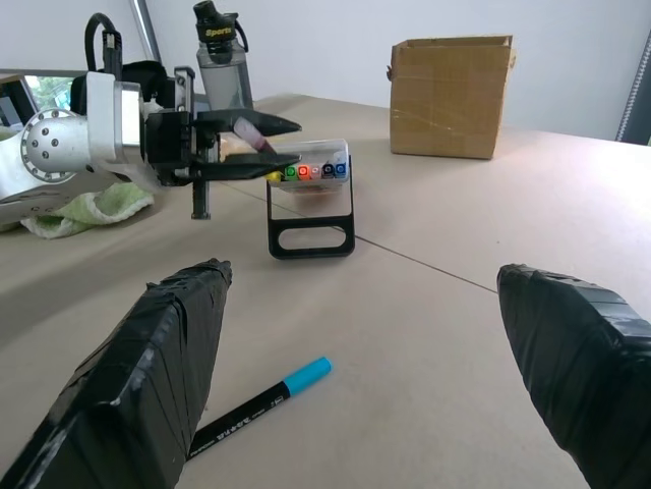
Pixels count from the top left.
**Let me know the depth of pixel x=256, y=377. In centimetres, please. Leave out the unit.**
26.2

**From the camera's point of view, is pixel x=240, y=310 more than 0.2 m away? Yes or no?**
yes

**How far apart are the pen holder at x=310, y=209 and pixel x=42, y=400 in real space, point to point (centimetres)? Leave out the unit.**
28.7

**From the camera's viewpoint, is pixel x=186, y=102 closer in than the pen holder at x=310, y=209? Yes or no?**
yes

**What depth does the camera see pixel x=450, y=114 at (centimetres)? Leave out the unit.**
50.3

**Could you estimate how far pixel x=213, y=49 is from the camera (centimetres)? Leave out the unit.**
65.8

